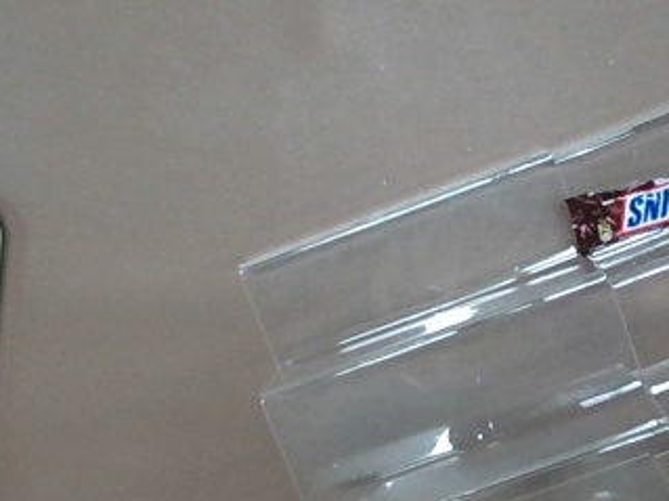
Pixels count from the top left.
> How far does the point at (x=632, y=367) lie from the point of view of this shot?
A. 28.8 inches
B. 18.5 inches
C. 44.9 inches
B
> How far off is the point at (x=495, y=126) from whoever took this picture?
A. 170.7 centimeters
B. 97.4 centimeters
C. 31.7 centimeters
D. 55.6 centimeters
D
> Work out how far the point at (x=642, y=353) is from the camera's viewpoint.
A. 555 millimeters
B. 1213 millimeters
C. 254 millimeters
A
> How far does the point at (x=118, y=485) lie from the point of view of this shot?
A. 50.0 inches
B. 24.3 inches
B
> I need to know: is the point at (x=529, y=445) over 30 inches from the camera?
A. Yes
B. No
B
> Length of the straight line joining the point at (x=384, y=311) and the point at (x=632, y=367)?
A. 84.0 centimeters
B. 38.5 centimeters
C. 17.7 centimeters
C
